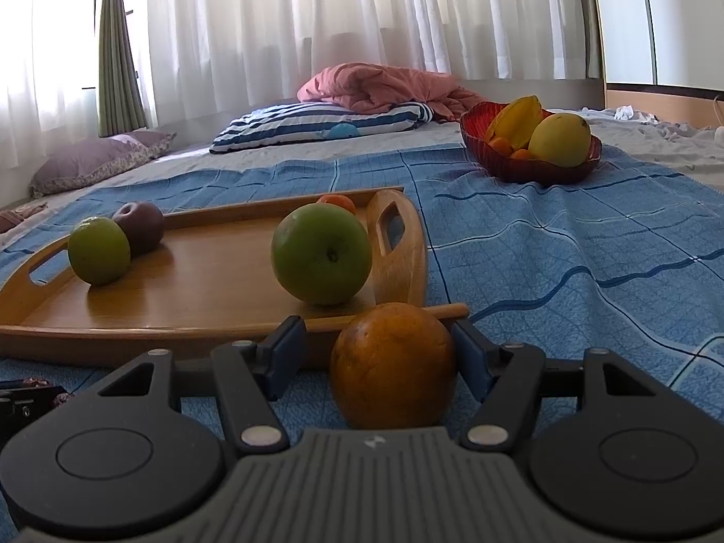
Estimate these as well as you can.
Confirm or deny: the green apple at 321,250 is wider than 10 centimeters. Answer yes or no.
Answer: No.
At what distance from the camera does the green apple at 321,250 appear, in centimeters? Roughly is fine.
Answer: 21 centimeters or so.
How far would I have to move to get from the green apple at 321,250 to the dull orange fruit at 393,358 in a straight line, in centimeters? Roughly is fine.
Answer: Approximately 10 centimeters.
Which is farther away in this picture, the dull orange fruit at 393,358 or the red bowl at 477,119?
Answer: The red bowl, by depth.
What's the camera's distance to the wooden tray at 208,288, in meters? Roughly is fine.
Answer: 0.26 meters from the camera.
